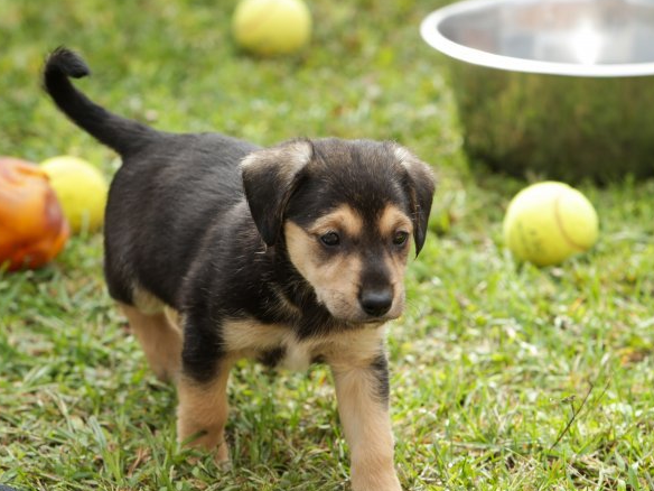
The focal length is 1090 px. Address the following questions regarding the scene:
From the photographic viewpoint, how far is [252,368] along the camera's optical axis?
12.6 feet

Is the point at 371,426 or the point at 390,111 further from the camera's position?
the point at 390,111

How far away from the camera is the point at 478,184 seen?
527 cm

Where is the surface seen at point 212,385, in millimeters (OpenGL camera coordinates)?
(-328, -399, -3109)

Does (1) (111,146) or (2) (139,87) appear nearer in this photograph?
(1) (111,146)

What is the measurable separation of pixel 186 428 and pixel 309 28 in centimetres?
420

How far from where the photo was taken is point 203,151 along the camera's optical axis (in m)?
3.49

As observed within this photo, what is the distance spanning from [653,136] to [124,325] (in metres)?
2.64

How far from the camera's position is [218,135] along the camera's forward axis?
3671mm

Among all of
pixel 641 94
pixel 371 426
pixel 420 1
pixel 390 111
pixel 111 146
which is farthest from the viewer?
pixel 420 1

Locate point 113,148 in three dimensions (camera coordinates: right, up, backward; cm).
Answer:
(-72, 33, -370)

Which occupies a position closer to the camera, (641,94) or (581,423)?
(581,423)

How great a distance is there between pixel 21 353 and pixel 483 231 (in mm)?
2047

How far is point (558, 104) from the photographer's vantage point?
502 cm

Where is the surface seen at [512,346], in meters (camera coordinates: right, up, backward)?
(0.67, -0.36, -3.90)

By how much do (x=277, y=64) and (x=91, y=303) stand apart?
2884 mm

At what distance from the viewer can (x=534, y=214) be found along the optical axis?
4.37 m

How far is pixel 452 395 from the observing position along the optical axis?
3582 millimetres

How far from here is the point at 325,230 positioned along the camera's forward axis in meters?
2.79

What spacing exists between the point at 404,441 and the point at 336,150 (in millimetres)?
1006

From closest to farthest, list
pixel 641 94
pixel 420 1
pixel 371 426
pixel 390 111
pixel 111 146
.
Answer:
1. pixel 371 426
2. pixel 111 146
3. pixel 641 94
4. pixel 390 111
5. pixel 420 1

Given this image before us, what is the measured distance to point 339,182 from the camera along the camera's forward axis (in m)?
2.80

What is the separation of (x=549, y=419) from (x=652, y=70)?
2.10m
